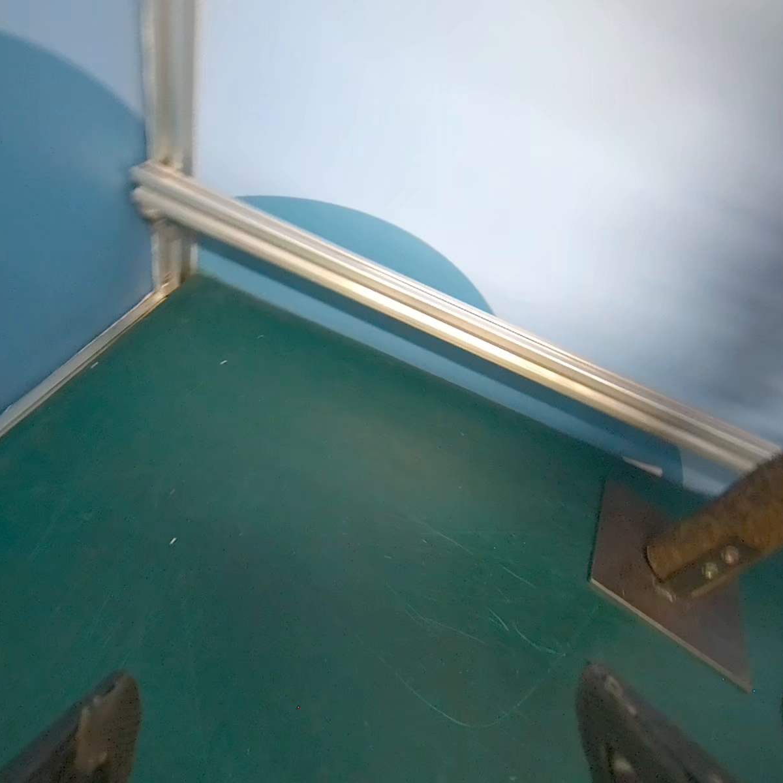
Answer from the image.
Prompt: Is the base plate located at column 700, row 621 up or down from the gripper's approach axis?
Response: It's down.

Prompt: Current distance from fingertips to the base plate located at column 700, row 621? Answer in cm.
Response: Estimated at 42.0 cm.

